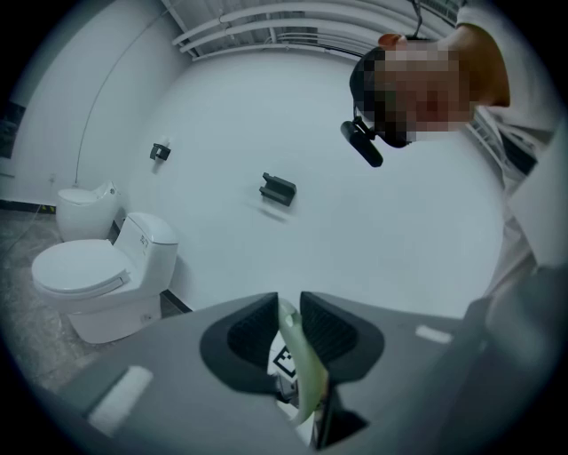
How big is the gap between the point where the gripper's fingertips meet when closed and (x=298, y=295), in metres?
0.655

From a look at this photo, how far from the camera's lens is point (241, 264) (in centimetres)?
72.7

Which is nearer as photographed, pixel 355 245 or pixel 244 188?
pixel 355 245

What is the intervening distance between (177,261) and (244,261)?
550 mm

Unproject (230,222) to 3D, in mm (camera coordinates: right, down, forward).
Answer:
(-329, -28, 746)

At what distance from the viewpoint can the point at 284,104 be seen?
73.7 centimetres

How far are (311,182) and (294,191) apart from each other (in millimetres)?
121

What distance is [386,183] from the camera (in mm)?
643

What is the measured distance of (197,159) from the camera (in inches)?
31.59

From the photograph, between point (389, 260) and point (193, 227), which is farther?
point (193, 227)

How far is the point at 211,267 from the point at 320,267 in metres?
0.654

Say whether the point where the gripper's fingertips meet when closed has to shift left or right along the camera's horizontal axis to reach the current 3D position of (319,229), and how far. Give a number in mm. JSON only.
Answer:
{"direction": "right", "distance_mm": 162}

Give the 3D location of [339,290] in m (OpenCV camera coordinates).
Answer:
(0.286, 0.339, 0.654)

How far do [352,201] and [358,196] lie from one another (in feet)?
0.149

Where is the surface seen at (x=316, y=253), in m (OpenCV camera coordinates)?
(0.156, 0.138, 0.680)

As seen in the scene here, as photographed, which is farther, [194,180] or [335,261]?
[194,180]

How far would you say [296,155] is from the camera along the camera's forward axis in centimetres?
71.3

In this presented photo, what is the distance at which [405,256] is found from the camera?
61.1 centimetres

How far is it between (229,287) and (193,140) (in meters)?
1.120

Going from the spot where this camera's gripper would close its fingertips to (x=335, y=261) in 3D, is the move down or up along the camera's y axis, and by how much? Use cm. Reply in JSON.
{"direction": "down", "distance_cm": 12.7}

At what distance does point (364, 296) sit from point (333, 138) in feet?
3.067

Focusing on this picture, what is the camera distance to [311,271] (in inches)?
26.72

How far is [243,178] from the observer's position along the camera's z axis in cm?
74.7

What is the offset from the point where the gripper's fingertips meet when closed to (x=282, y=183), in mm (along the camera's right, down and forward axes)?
(-26, -265, 512)

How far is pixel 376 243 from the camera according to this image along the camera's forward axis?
0.639m
